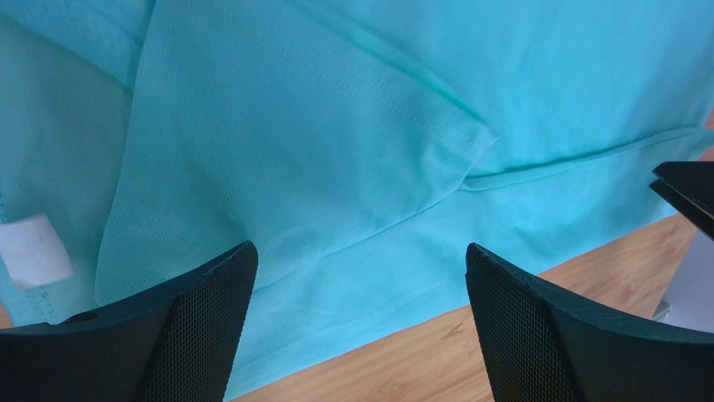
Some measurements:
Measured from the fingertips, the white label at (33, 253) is 11.4 cm away.
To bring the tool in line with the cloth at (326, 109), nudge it left.
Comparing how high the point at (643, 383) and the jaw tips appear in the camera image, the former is lower.
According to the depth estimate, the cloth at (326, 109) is 16.9 cm from the camera.
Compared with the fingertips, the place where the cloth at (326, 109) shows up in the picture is higher.
